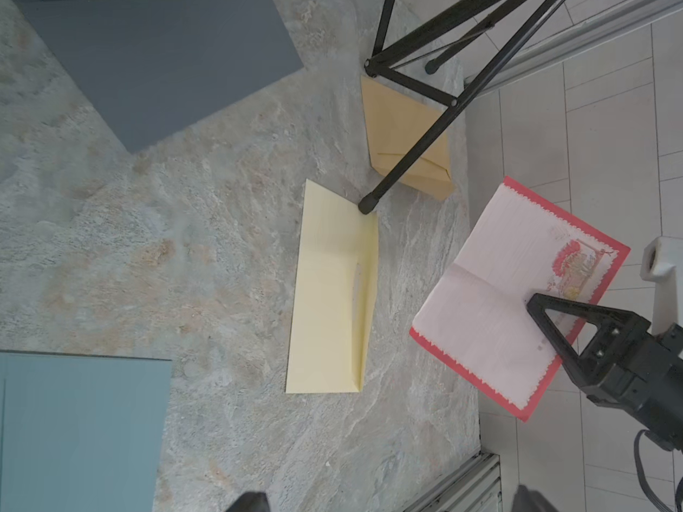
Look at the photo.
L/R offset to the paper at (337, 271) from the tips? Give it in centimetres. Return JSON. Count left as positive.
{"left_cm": 6.5}
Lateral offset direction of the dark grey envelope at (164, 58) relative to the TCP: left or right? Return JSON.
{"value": "left"}
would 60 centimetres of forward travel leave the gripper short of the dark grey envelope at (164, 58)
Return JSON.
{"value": false}
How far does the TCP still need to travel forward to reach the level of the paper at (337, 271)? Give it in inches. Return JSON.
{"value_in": 13.2}
